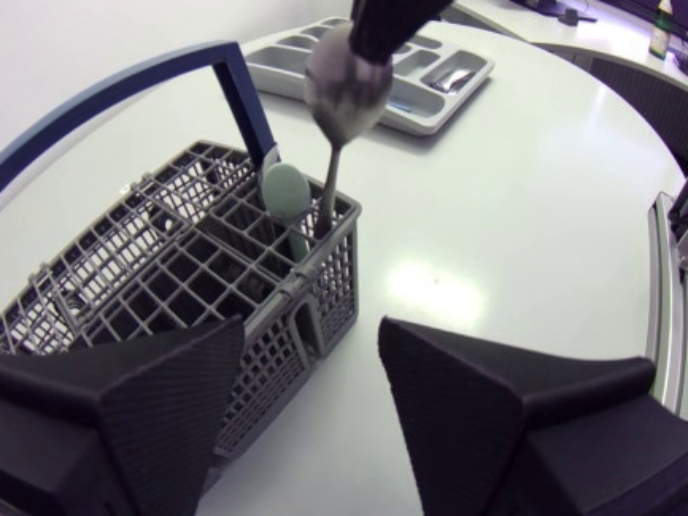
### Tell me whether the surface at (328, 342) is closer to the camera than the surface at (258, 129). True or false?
false

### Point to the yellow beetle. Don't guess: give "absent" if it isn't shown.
absent

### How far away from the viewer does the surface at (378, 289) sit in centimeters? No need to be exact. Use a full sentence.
In camera coordinates, the surface at (378, 289) has a depth of 30 cm.

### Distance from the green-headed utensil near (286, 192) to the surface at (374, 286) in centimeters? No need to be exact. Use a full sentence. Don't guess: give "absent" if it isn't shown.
The green-headed utensil near (286, 192) lies at a distance from the surface at (374, 286) of about 15 cm.

